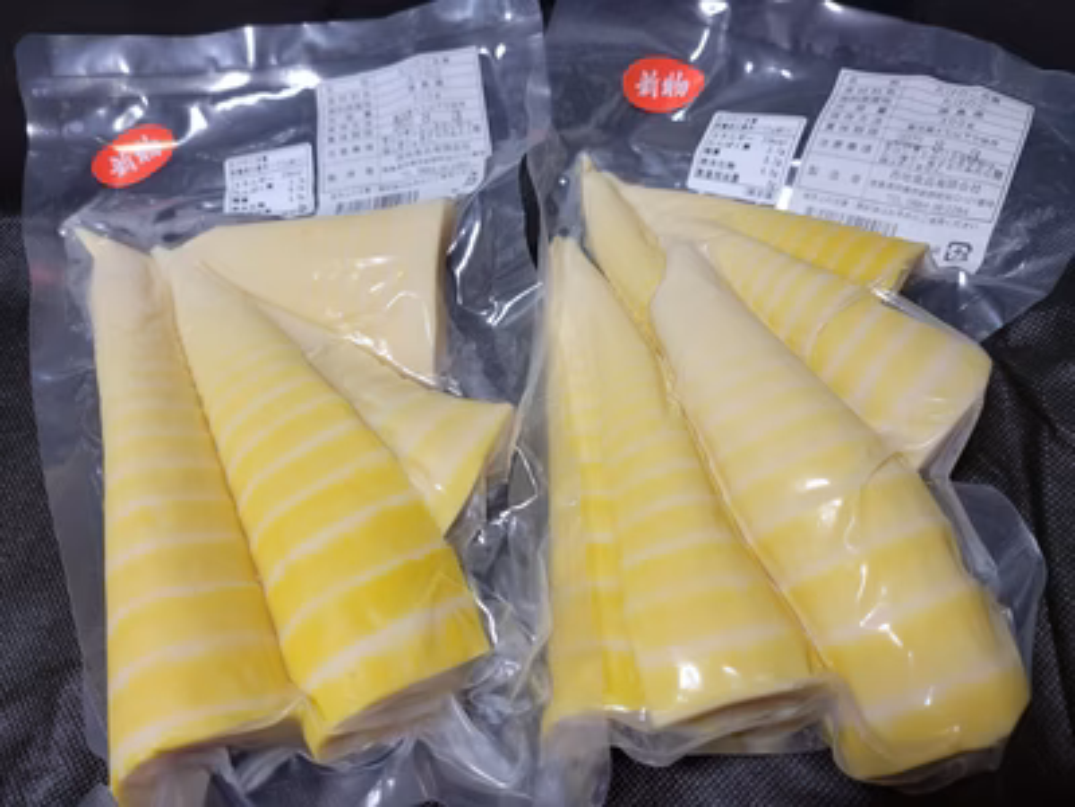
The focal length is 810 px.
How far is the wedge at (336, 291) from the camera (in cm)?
28.3
